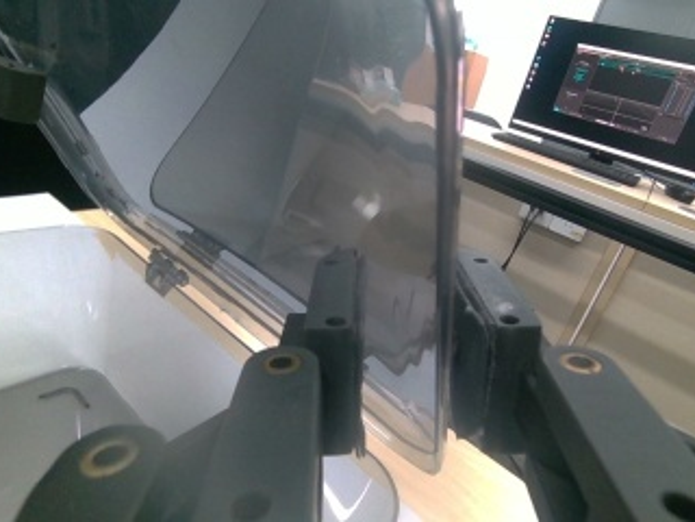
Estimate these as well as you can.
Query: Depth estimate for the point at <552, 59>, please. Measure in millimeters. Just the number.
Result: 1455
Query: Give the pixel coordinates of a small L-shaped key.
Result: <68, 390>
Query: Could you work out the distance between the point at <474, 296> and the point at <633, 29> (millimeters)? Just the number.
Result: 1622
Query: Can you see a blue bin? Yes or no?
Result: No
